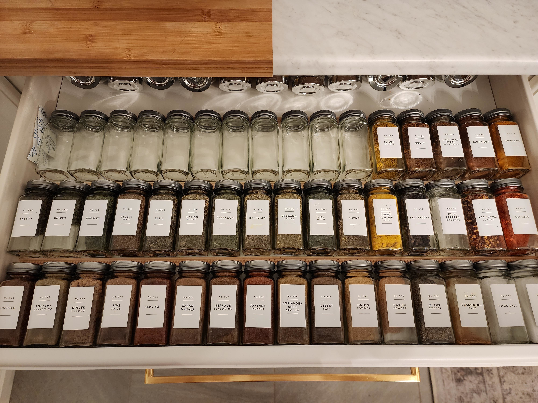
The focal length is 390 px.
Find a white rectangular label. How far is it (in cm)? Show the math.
Pixel: (471, 306)
Edges: (465, 284), (477, 327)
Size in the image = √((477 - 465)² + (327 - 284)²) = 45 px
Actual size ≈ 5.6 cm
Distance = focal length · actual size / size in the image = 390 · 5.6 / 45 = 48.5 cm
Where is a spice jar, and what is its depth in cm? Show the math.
Pixel: (224, 303)
Edges: (222, 344), (226, 260)
Size in the image = √((226 - 222)² + (344 - 260)²) = 84 px
Actual size ≈ 10.6 cm
Distance = focal length · actual size / size in the image = 390 · 10.6 / 84 = 49.2 cm
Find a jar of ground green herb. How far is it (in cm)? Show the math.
Pixel: (226, 219)
Edges: (224, 256), (228, 179)
Size in the image = √((228 - 224)² + (256 - 179)²) = 77 px
Actual size ≈ 10.4 cm
Distance = focal length · actual size / size in the image = 390 · 10.4 / 77 = 52.7 cm
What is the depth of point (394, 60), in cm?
50.0
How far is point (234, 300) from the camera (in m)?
0.486
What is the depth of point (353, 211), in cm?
52.3
